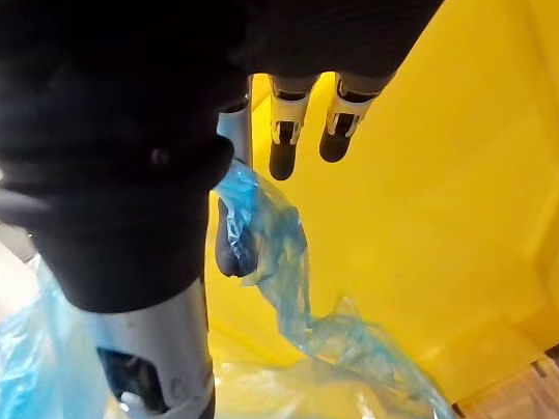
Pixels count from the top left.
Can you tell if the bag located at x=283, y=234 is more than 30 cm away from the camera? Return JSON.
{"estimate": false}
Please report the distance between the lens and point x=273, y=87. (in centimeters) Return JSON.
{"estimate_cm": 11.4}
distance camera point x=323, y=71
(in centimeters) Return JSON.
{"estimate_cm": 8.4}
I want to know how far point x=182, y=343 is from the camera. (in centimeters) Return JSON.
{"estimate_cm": 6.1}
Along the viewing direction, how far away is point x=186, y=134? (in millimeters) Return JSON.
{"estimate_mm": 50}
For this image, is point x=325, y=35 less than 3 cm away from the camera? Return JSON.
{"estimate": false}
